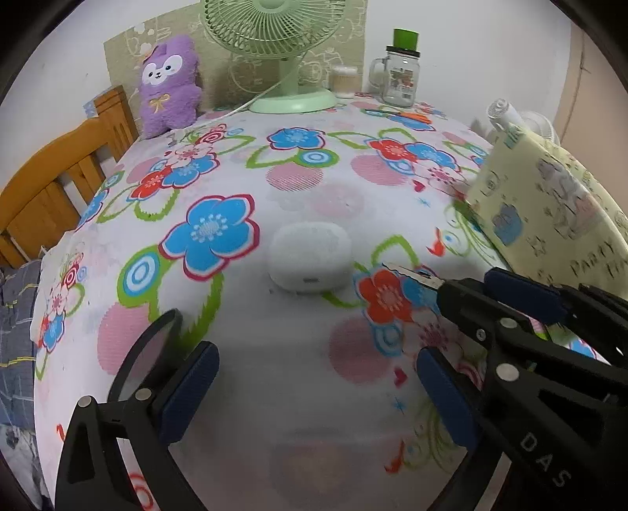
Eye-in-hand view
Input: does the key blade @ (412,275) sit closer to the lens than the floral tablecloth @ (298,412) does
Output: No
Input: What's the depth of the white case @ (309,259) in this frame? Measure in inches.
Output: 5.2
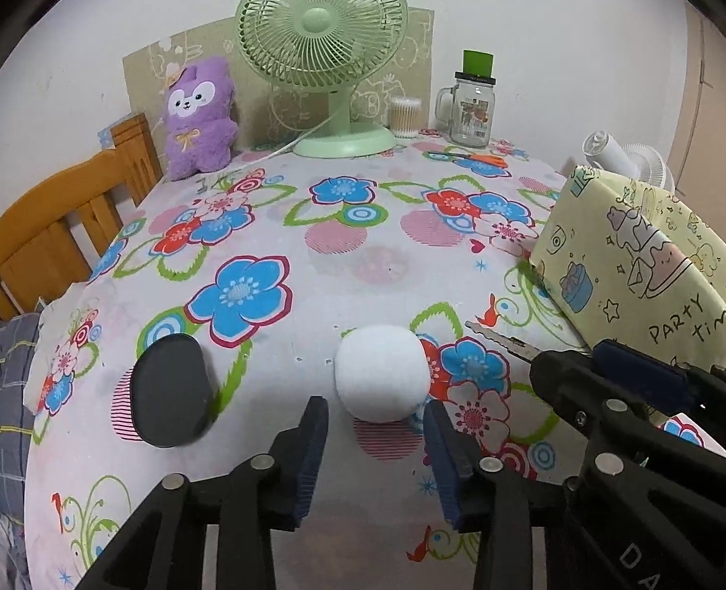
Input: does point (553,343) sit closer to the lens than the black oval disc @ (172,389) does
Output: No
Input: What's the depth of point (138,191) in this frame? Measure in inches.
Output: 17.9
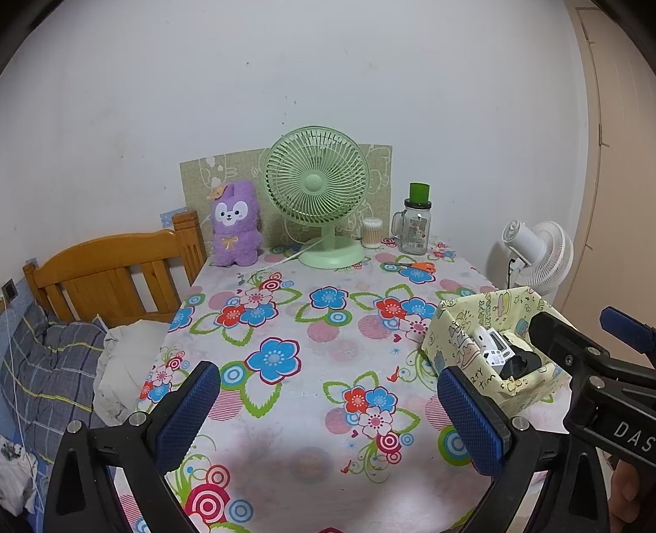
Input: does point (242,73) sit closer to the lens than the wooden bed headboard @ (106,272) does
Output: Yes
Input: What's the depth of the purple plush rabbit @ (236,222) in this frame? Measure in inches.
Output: 24.2
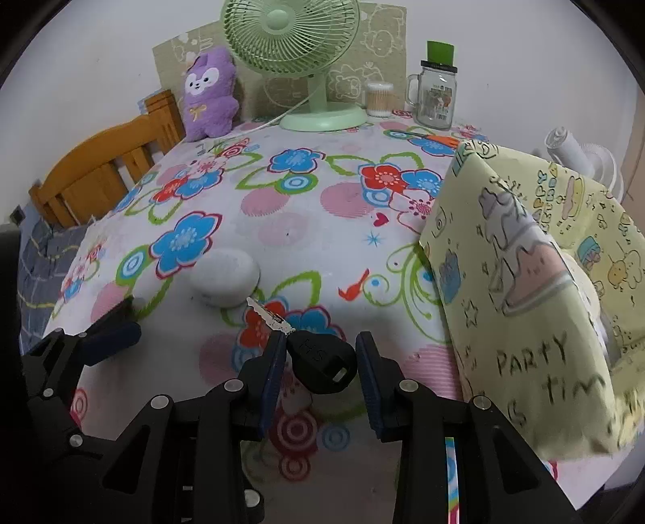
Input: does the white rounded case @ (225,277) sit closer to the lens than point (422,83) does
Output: Yes
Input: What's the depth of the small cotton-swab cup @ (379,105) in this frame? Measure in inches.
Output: 16.1
